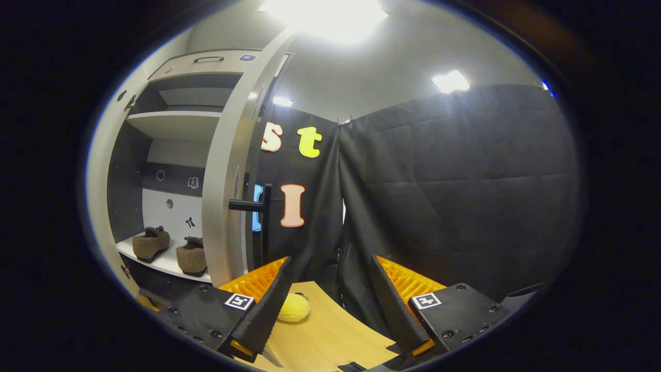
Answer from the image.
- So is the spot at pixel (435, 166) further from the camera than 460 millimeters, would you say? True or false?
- True
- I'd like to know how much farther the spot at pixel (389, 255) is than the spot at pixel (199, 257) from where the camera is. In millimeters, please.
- 500 millimeters
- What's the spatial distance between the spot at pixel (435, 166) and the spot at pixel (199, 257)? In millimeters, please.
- 908 millimeters
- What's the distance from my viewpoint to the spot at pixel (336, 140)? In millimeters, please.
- 1202 millimeters
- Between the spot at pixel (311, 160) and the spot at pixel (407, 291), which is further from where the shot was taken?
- The spot at pixel (311, 160)
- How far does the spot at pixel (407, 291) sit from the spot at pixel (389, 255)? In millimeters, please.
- 805 millimeters
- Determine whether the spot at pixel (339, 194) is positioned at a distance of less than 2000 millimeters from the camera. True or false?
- True
